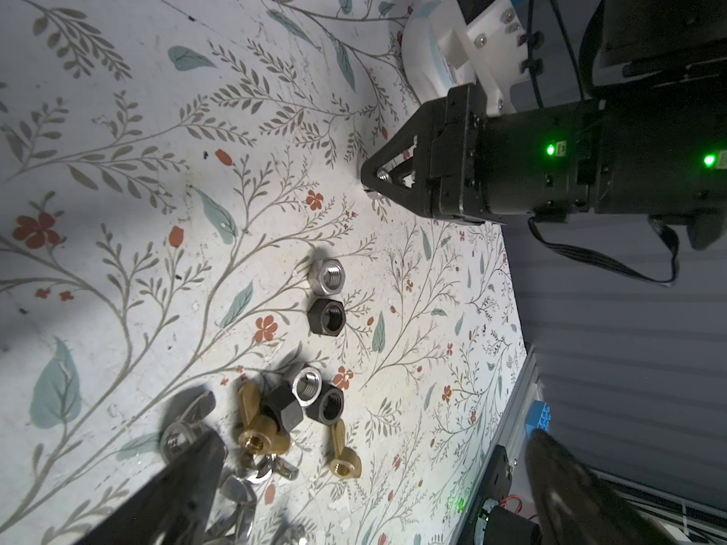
> Need to know the nearer one: the surface at [209, 96] or the surface at [681, 216].
the surface at [681, 216]
> Need to know the nearer one: the black hexagonal nut seen at [286, 410] or the surface at [508, 336].
the black hexagonal nut seen at [286, 410]
> Need to know the nearer one: the surface at [256, 56] or the surface at [633, 366].
the surface at [256, 56]
> Need to know the nearer one: the surface at [253, 373] or the surface at [345, 188].
the surface at [253, 373]
> How far is the surface at [256, 56] away from the surface at [508, 336]? Answer in cm.
47.5 cm
